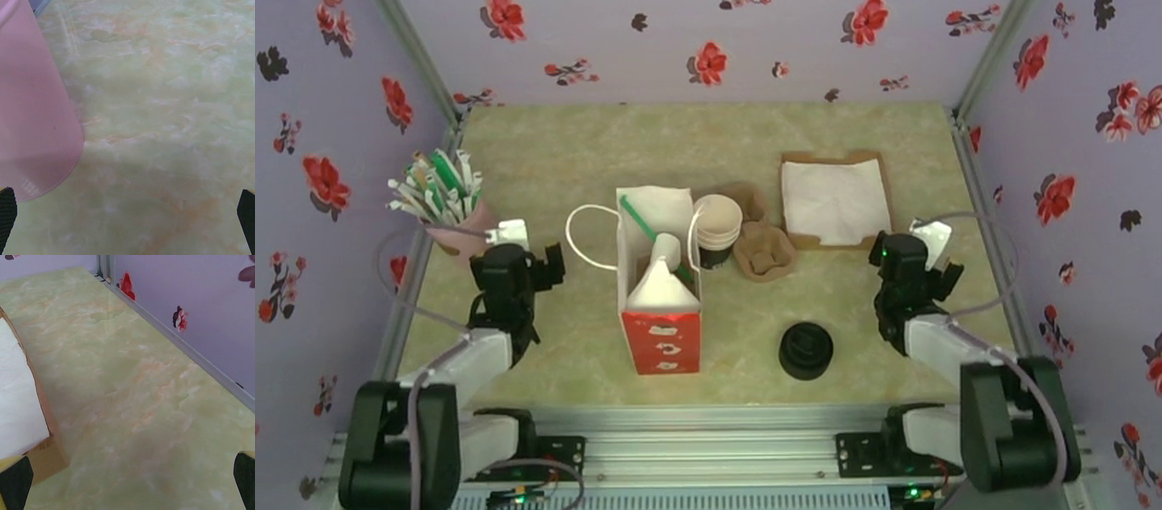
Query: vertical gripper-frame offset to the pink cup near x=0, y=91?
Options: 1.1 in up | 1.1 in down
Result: 1.1 in up
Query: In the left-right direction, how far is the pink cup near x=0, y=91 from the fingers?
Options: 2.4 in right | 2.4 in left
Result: 2.4 in left
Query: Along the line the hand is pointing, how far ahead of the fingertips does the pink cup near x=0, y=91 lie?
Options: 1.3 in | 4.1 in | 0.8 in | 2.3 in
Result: 1.3 in
